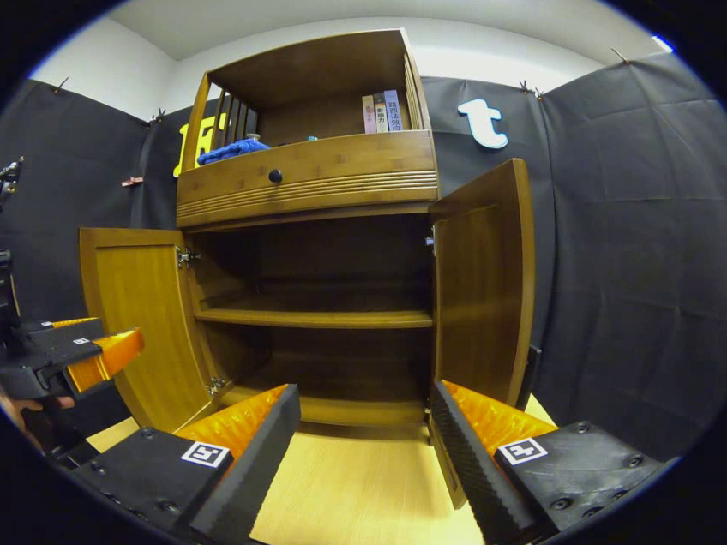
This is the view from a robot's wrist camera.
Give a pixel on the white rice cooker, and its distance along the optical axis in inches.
not in this picture

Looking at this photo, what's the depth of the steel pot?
can't see any steel pot

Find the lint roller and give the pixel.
no lint roller visible

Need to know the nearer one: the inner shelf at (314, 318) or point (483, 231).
point (483, 231)

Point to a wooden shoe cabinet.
(309, 181)

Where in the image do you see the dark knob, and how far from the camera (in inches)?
(275, 176), 17.6 inches

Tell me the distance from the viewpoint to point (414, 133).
roughly 16.9 inches

